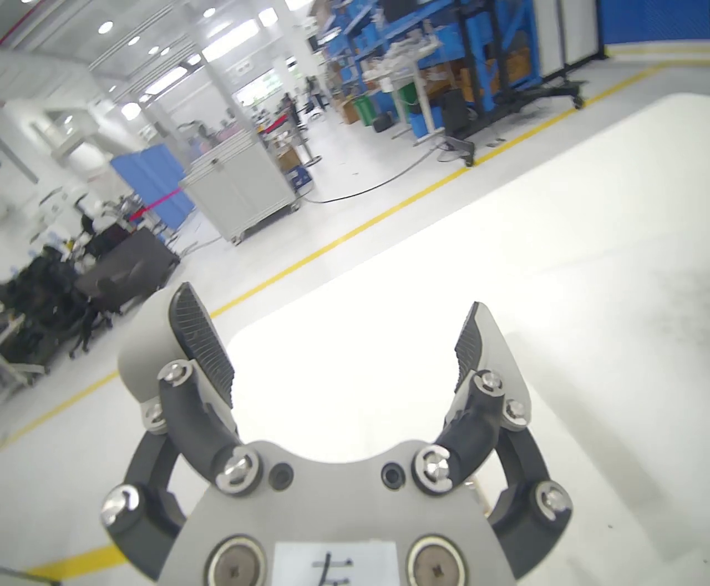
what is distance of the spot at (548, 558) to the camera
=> The distance between the lens and the spot at (548, 558) is 160 mm.
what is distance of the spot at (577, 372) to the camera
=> The distance between the lens and the spot at (577, 372) is 226 mm.
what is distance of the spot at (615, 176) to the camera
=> The distance between the lens and the spot at (615, 176) is 350 mm.
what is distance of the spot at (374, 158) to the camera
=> The distance between the lens and the spot at (374, 158) is 3225 mm.
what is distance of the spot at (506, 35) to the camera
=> The distance between the lens and the spot at (506, 35) is 2120 mm.
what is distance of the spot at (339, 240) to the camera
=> The distance between the lens and the spot at (339, 240) is 2137 mm.
